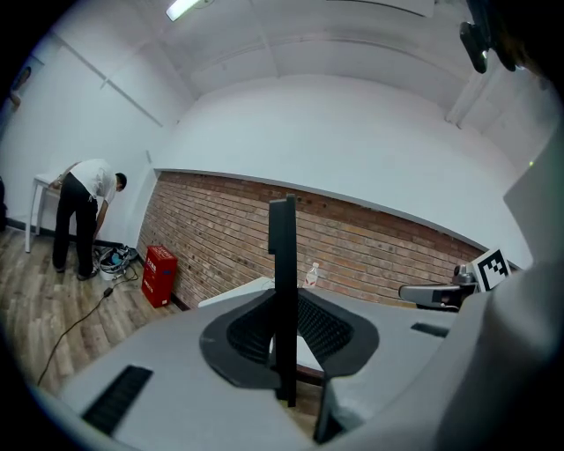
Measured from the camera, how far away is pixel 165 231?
4.357 ft

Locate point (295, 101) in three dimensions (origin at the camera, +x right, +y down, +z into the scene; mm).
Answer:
(132, -1264, 1079)

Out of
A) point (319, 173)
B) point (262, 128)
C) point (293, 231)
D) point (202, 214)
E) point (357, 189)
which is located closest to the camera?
point (293, 231)

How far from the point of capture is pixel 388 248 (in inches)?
30.56

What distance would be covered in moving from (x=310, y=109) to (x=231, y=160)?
2.900 ft

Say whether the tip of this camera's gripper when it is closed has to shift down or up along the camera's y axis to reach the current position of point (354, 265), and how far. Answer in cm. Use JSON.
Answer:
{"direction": "down", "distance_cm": 22.5}

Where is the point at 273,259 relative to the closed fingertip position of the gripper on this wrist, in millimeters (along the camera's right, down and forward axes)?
(-75, 203, 840)

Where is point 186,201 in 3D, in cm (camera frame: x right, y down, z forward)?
(-110.6, -26.6, 132.3)

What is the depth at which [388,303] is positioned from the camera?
69.5 cm

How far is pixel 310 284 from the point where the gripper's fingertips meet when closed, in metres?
0.65

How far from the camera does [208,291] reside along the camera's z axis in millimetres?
1024

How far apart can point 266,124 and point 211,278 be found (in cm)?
149.6

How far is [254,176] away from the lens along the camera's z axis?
3.190 ft

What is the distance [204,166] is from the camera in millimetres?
1152

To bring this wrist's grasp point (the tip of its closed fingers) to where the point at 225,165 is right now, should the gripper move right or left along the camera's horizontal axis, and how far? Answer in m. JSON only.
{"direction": "left", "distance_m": 0.523}

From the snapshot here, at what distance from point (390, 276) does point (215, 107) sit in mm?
2784

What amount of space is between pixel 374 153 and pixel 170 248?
7.036ft

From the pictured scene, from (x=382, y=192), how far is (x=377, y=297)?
702 millimetres

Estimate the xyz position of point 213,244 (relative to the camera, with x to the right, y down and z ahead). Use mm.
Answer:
(-616, 179, 1102)

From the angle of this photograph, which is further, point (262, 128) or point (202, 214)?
point (202, 214)

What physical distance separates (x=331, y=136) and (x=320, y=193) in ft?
1.61

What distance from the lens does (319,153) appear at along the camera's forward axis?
2.910 feet

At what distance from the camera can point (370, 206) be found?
79.3 cm

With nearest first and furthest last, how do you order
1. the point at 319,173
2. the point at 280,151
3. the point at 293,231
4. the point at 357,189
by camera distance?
1. the point at 293,231
2. the point at 357,189
3. the point at 319,173
4. the point at 280,151

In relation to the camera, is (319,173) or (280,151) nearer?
(319,173)

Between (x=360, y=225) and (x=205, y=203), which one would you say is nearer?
(x=360, y=225)

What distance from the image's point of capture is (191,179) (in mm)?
1380
